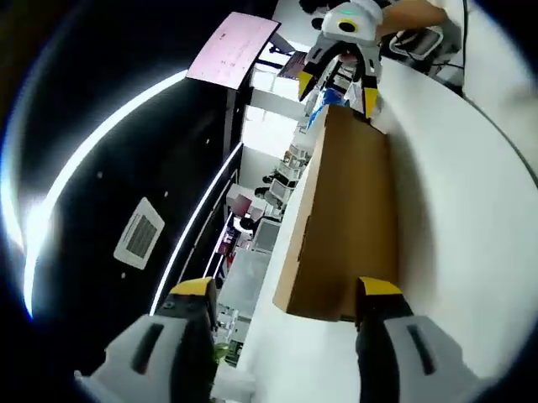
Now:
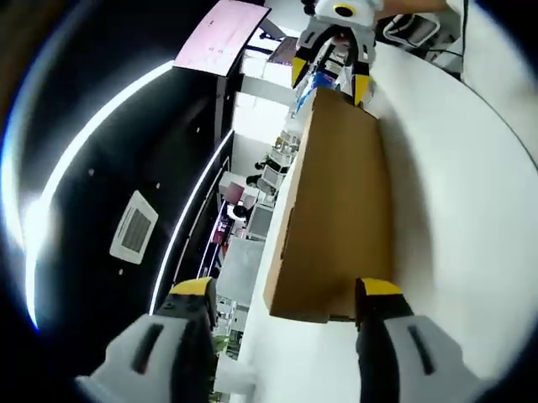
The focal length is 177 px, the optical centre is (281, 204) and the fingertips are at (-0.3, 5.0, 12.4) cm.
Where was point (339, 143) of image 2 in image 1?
[349, 155]
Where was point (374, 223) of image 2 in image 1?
[381, 229]
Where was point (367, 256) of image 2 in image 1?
[375, 260]
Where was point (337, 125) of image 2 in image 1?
[348, 139]
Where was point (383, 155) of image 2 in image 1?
[390, 169]
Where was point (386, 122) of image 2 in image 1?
[392, 138]
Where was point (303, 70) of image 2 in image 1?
[310, 83]
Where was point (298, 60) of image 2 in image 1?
[306, 75]
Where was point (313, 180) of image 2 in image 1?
[325, 193]
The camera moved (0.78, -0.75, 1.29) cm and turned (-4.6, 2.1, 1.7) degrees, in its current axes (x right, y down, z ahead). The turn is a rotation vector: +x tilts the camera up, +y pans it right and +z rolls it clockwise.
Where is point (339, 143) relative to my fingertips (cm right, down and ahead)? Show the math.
In image 1: (349, 155)
Lens distortion: small
With the camera's turn undone = (349, 155) rotated by (4.6, -2.1, -1.7) degrees = (342, 138)
Shift in y = 138 - 143 = -5 px, too small to triangulate
Depth by eye: about 17.8 cm
Right of the camera: about 6.3 cm
Down from the camera: about -6.6 cm
Offset = (right, down, depth) - fingertips = (6.3, -6.6, 17.8) - (-0.3, 5.0, 12.4) = (6.6, -11.6, 5.4) cm
Is that point where the fingertips would close? no
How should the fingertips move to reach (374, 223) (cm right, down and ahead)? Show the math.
In image 1: (381, 229)
Lens distortion: too large to triangulate
Depth by eye: about 15.3 cm
Right of the camera: about 8.9 cm
Down from the camera: about 1.9 cm
Offset = (right, down, depth) - fingertips = (8.9, 1.9, 15.3) - (-0.3, 5.0, 12.4) = (9.2, -3.1, 2.9) cm
Is that point where the fingertips would close? no
